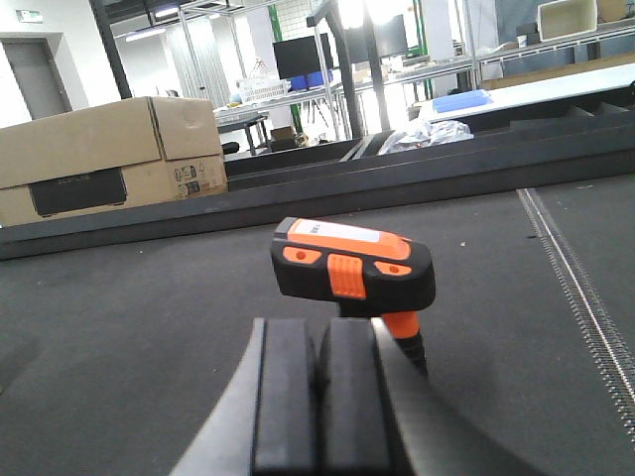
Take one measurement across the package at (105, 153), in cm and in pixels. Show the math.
Real span ≈ 21.7 cm
Endpoints: (98, 107), (114, 208)
Apparent span = sqrt((114 - 98)^2 + (208 - 107)^2) = 102 px
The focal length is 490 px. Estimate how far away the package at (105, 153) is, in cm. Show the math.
Distance = focal length * real span / apparent span = 490 * 21.7 / 102 = 104.2 cm
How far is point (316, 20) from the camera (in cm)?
163.0
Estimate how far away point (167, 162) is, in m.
1.048
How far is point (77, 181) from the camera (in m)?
1.082
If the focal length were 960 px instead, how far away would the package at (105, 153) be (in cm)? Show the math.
Distance = focal length * real span / apparent span = 960 * 21.7 / 102 = 204.2 cm
